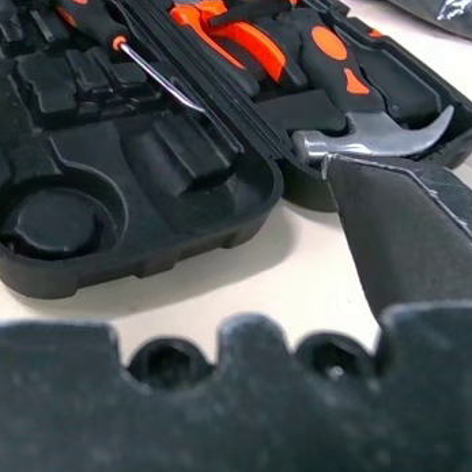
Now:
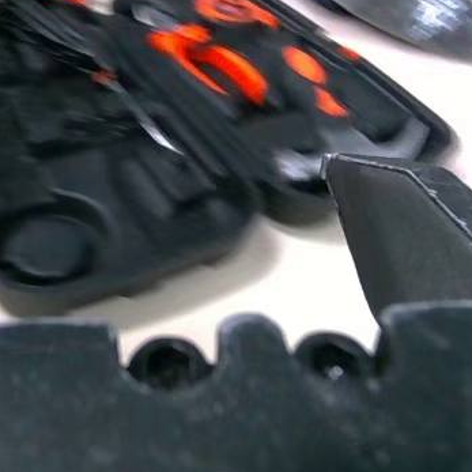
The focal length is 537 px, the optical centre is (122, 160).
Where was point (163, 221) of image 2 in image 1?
[177, 198]
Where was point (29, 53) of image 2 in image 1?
[38, 21]
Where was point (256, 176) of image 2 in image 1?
[276, 155]
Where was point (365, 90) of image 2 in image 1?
[391, 70]
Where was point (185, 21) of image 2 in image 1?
out of view
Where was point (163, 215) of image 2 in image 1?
[177, 192]
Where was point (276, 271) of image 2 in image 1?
[297, 254]
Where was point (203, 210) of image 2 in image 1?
[219, 188]
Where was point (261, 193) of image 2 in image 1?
[281, 174]
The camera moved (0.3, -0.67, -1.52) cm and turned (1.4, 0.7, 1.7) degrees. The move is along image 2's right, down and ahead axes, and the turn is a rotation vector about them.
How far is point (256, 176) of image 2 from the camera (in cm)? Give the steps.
Same point in image 1: (276, 155)
Lens distortion: small
Without the rotation = (276, 155) rotated by (-1.4, -0.7, -1.7) degrees = (269, 164)
Shift in x = 269 − 256 = 13 px
Pixels from centre = 269 − 122 = 147 px
Depth = (focal length × move right − pixels from centre × move ahead) ÷ shift = (537 × 0.3 − 147 × (-1.52)) ÷ 13 = (161.1 − (-223.44)) ÷ 13 = 384.54 ÷ 13 = 29.6 cm
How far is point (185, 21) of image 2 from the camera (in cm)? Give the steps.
Same point in image 1: out of view, so can't triangulate
Estimated depth ≈ 40.6 cm
